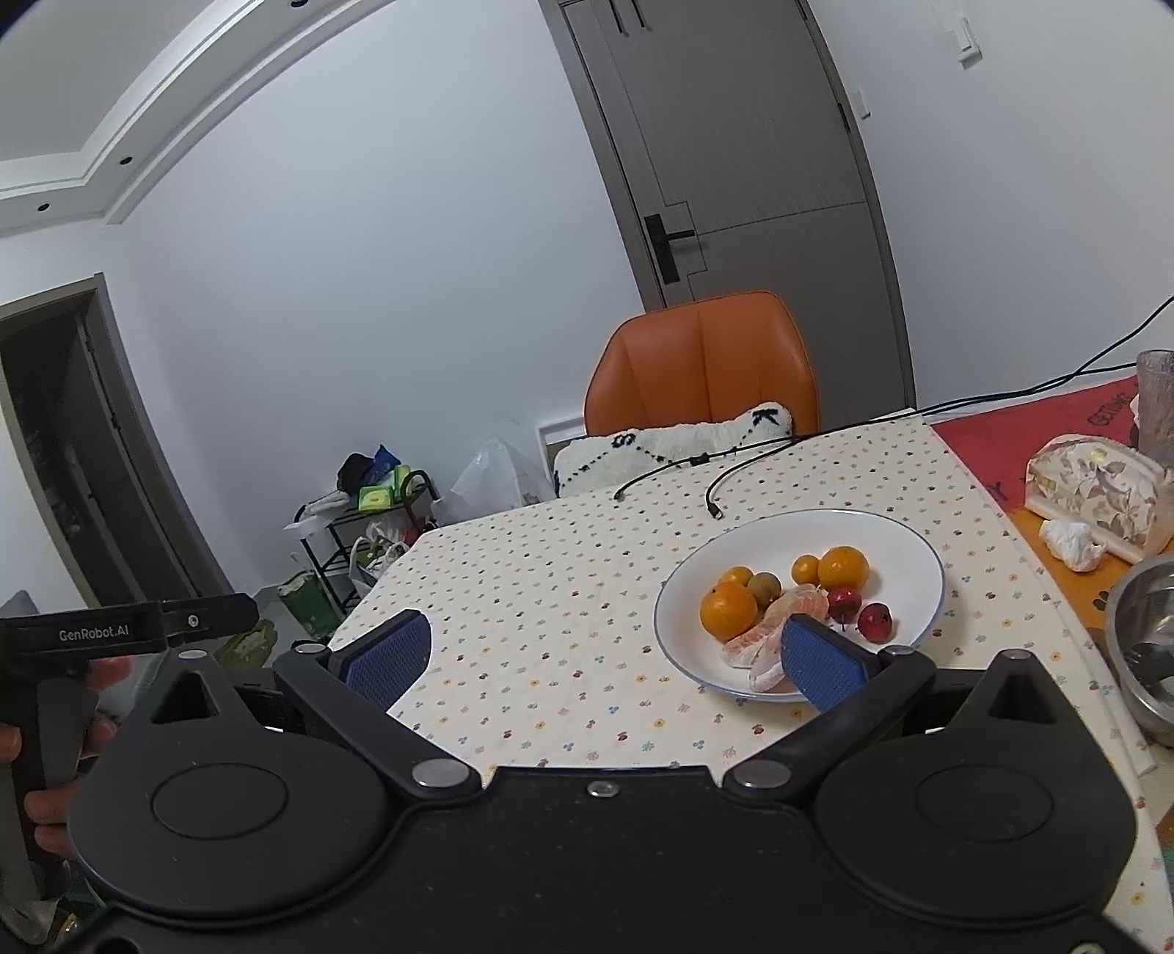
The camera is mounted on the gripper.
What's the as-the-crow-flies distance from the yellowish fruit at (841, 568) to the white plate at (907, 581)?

0.050m

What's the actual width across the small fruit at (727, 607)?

0.040m

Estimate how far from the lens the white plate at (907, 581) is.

0.342m

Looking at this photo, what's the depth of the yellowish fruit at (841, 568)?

0.363m

